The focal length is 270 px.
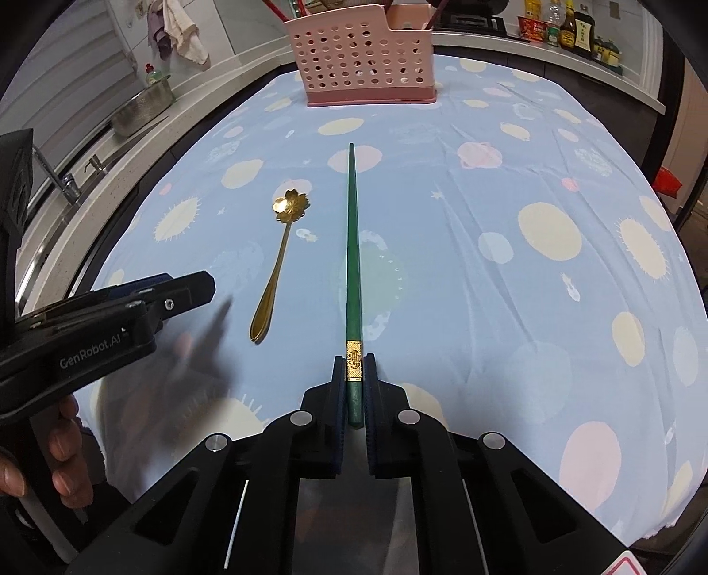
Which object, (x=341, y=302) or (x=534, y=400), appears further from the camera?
(x=341, y=302)

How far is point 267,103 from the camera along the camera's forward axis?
37.3 cm

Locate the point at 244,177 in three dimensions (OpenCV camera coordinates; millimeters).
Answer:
(-114, -122, 244)

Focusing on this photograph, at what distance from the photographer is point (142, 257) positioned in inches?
8.65

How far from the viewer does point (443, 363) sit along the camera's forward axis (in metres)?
0.123

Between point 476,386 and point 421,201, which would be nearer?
point 476,386

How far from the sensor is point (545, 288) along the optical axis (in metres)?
0.131

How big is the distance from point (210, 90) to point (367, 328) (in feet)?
2.249

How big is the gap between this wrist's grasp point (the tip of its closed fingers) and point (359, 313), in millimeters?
31

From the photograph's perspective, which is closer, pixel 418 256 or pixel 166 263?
pixel 418 256

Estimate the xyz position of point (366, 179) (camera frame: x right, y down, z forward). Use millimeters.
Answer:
(8, -92, 202)

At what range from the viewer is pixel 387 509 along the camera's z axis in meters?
0.092

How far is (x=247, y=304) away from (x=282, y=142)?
0.700ft

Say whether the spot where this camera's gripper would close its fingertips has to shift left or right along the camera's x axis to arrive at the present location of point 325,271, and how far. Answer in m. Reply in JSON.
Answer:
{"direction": "left", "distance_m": 0.019}

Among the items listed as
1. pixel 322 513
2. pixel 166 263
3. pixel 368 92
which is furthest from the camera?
pixel 368 92

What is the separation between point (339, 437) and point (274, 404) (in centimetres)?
6.4

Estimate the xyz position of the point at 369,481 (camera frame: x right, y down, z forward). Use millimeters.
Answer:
(6, 80, 101)

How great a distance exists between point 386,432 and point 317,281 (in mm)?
103

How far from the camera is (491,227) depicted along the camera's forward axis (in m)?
0.159

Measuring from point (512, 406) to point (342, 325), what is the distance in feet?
0.313

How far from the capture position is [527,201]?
16.5 centimetres

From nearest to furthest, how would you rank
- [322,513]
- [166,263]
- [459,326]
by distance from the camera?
[322,513]
[459,326]
[166,263]

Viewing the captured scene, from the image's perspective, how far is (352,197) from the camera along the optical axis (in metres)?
0.192

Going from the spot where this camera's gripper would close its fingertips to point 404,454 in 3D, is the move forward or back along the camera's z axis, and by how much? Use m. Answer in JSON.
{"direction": "back", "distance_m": 0.061}

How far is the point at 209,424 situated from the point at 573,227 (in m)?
0.268

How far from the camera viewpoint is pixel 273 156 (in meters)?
0.255

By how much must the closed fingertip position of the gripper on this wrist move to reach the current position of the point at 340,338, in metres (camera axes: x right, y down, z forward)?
(-0.009, -0.016, 0.010)
